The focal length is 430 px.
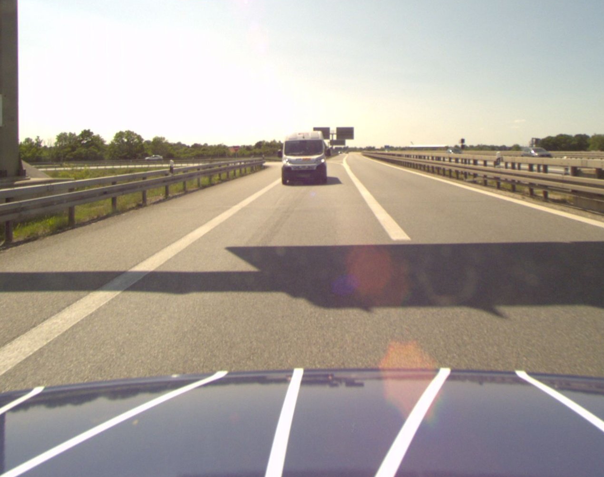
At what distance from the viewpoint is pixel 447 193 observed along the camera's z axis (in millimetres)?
14819

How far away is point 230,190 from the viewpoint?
17987 mm

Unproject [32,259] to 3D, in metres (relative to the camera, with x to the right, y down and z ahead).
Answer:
(-4.36, 0.31, 7.14)

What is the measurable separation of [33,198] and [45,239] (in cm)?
87

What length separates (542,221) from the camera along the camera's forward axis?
919cm

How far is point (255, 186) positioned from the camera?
785 inches

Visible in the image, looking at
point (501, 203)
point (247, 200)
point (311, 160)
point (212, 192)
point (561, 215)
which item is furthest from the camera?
point (311, 160)

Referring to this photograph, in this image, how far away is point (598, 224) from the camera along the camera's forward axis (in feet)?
30.1

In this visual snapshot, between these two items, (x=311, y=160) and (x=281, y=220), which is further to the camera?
(x=311, y=160)

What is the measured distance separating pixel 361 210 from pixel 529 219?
3931 mm

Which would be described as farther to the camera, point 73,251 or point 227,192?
point 227,192

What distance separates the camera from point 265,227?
954cm

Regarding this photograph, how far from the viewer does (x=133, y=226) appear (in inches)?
397

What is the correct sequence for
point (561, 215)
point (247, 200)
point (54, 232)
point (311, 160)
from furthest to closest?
point (311, 160)
point (247, 200)
point (561, 215)
point (54, 232)

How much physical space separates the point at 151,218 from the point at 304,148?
1220 cm

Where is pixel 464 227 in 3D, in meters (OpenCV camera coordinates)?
(3.23, -0.25, 8.80)

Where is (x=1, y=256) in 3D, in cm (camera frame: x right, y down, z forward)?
(-515, 28, 756)

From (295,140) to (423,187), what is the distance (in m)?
6.27

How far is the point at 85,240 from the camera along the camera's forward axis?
8.49 metres

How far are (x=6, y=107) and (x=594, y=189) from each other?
1337cm

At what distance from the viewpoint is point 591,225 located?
8768 millimetres

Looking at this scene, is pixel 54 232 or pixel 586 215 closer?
pixel 54 232

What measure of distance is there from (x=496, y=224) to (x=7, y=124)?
11.2 metres
